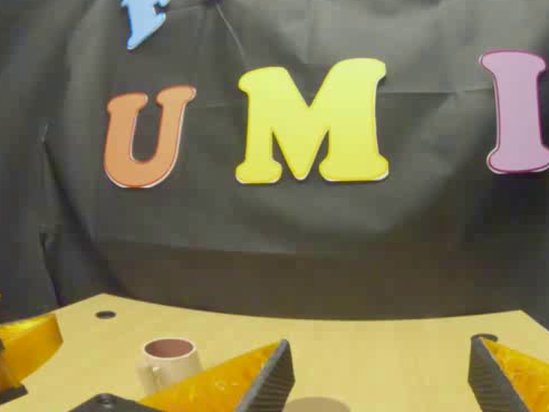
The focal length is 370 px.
Estimate how far from the lens the beige ceramic cup at (169, 362) is. Use inches. Format: JSON Answer: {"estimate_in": 16.4}
Estimate how far from the lens the point at (202, 98) is. Use inches. Format: JSON Answer: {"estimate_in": 36.4}
Estimate how far from the lens the point at (335, 321) is. Use inches. Format: JSON Answer: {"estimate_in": 31.3}
Estimate how far from the lens the point at (261, 18) is. Use inches. Format: JSON Answer: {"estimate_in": 33.9}
